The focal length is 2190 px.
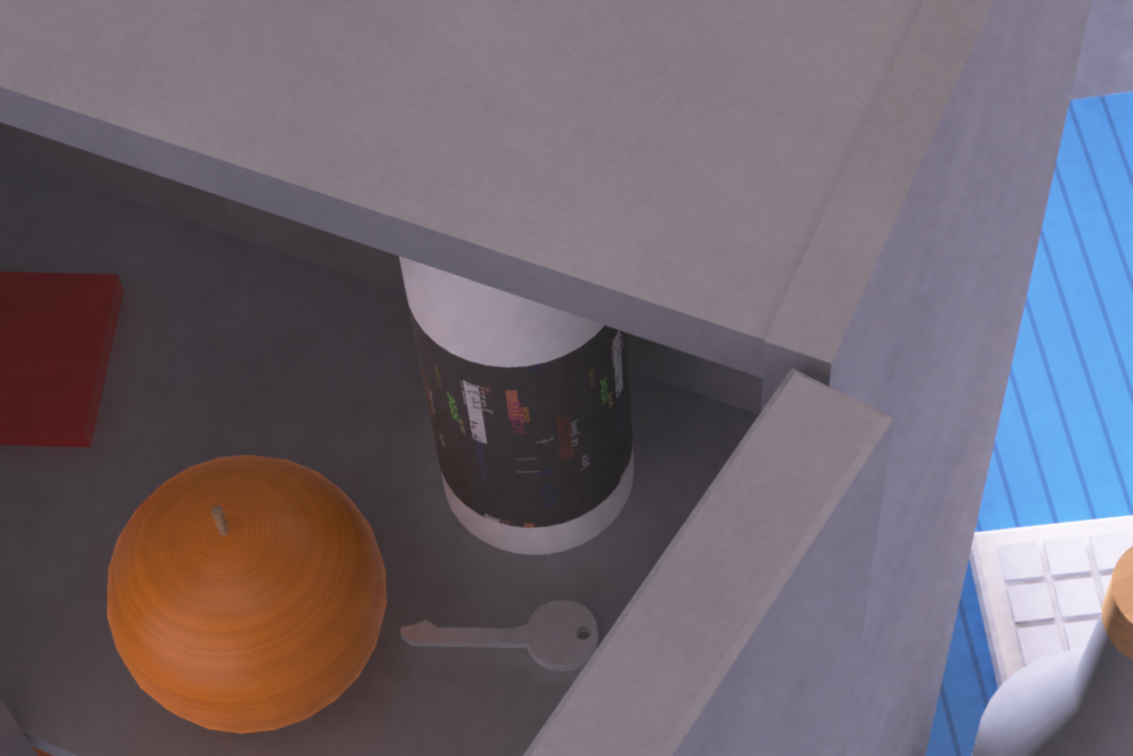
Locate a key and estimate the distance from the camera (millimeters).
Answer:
(537, 636), 566 millimeters

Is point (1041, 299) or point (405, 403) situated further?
point (1041, 299)

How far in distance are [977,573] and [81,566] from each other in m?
0.429

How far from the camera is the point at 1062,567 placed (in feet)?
2.913

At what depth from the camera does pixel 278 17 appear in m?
0.300

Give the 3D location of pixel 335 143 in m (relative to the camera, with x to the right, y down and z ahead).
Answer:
(-0.030, -0.031, 0.288)

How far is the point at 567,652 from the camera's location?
563 mm

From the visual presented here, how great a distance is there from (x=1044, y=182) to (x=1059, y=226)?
0.560m

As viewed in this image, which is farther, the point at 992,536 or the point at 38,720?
the point at 992,536

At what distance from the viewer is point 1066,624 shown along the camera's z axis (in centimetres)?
87.4

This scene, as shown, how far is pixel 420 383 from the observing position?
0.614m

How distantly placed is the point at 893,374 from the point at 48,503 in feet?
1.104

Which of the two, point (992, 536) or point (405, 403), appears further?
point (992, 536)

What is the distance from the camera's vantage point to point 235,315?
24.81 inches

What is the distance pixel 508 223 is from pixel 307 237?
35.6cm

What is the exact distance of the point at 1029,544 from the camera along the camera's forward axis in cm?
89.4

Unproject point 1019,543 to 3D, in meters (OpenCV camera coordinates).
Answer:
(0.185, 0.068, 0.895)

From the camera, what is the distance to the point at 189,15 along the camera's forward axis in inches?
11.87
